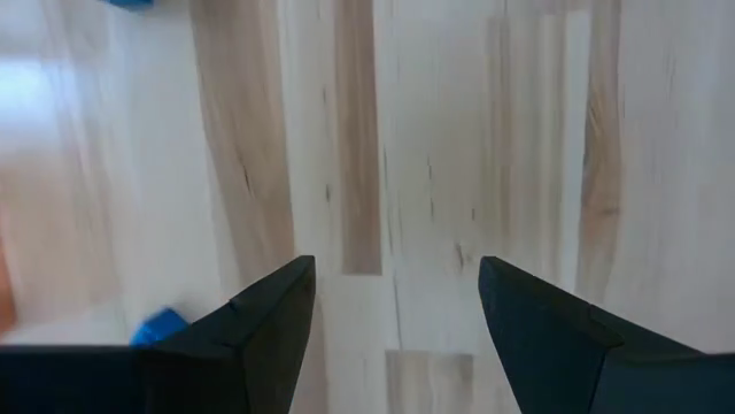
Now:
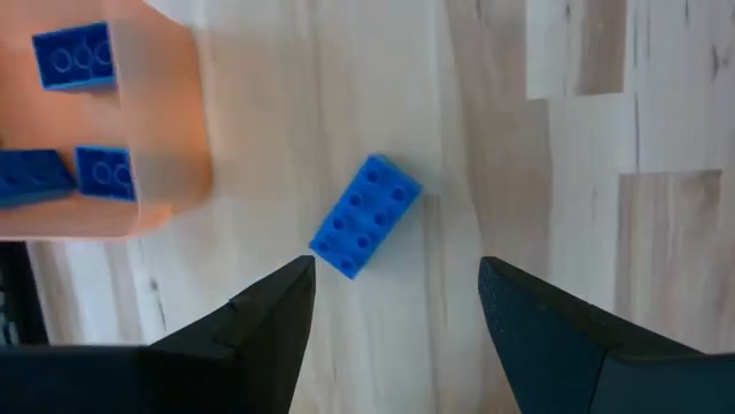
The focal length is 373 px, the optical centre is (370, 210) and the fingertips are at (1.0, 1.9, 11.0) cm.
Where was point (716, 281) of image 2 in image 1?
out of view
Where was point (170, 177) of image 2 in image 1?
out of view
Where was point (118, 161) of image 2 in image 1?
out of view
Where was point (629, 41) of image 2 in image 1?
[384, 230]
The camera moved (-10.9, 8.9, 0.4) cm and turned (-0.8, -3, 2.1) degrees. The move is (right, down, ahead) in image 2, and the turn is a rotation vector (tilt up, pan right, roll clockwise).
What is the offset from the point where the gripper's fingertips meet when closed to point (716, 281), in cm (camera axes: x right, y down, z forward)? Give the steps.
In image 1: out of view, so can't triangulate
Depth by eye ≈ 19.4 cm
Right of the camera ≈ 18.2 cm
Down from the camera ≈ 3.7 cm
Offset = (right, down, depth) - fingertips = (18.2, 3.7, 19.4) - (1.0, 1.9, 11.0) = (17.2, 1.8, 8.4) cm
Is that point where the fingertips would close? no
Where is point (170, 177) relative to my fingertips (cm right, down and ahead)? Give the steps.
In image 1: out of view, so can't triangulate
Depth by eye ≈ 19.8 cm
Right of the camera = (x - centre x) × depth / focal length = (170 - 370) × 19.8 / 373 = -10.6 cm
Down from the camera = (y - centre y) × depth / focal length = (177 - 210) × 19.8 / 373 = -1.8 cm
Offset = (right, down, depth) - fingertips = (-10.6, -1.8, 19.8) - (1.0, 1.9, 11.0) = (-11.6, -3.7, 8.8) cm
Is that point where the fingertips would close? no
